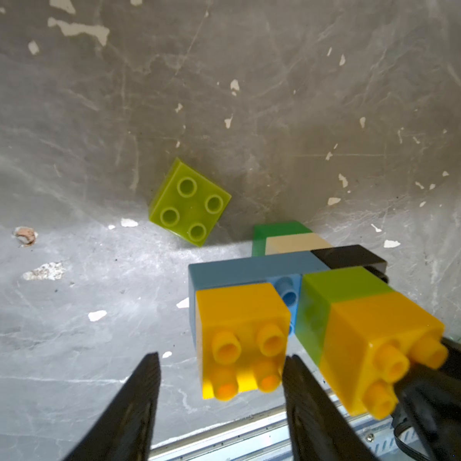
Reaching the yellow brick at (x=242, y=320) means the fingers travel one centimetre right, two centimetres up and zero centimetres forward.
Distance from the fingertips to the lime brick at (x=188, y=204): seven centimetres.
